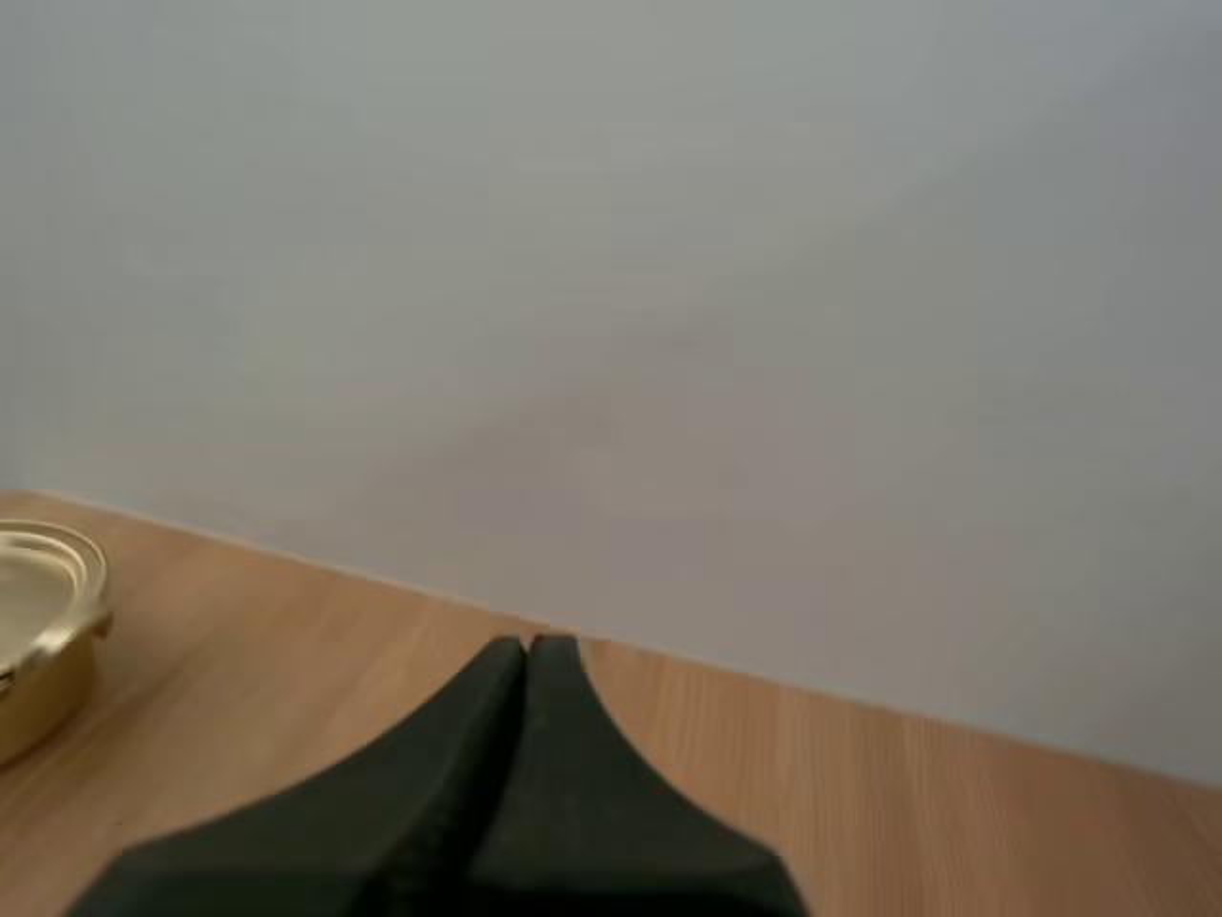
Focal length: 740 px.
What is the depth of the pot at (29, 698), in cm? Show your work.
Actual size ≈ 11.5 cm
Edge pixels: (56, 524), (56, 730)
Size in the image = 730 − 524 = 206 px
Distance from the camera = focal length × actual size ÷ size in the image = 740 × 11.5 ÷ 206 = 41.3 cm
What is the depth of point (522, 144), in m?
0.40
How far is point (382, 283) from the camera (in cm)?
46.0
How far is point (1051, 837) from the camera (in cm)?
41.2
